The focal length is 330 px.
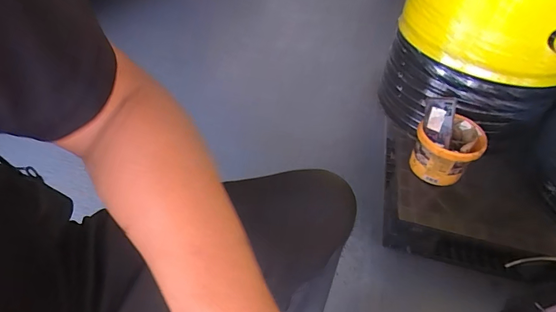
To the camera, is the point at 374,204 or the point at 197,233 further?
the point at 374,204

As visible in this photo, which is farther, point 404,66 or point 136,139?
point 404,66

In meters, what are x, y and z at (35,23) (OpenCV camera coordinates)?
(-0.133, -0.072, 0.182)

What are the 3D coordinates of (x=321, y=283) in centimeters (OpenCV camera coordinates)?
(7.5, 21.8, 57.1)

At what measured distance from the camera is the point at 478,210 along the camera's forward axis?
0.981 metres

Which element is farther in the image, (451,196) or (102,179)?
(451,196)

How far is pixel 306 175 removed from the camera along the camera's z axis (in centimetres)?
45.9

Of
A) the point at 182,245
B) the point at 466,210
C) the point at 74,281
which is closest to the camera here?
the point at 182,245

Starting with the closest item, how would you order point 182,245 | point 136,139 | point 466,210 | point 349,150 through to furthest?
point 182,245
point 136,139
point 466,210
point 349,150

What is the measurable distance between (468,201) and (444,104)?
12.17 inches

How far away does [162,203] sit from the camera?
0.217m

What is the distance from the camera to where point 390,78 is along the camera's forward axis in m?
1.151

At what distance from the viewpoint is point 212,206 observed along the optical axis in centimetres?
22.4

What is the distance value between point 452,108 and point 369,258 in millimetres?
498

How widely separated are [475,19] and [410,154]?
0.423 m

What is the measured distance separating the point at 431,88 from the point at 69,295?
41.21 inches

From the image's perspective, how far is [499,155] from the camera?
1.087m

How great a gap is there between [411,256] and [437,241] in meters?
0.088

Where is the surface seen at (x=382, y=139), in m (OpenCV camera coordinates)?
(0.445, -0.072, 1.421)

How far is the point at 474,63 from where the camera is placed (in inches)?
38.65

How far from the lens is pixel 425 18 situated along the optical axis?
107.8 centimetres

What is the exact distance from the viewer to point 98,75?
0.695 feet

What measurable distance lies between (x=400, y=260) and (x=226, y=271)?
0.940 metres
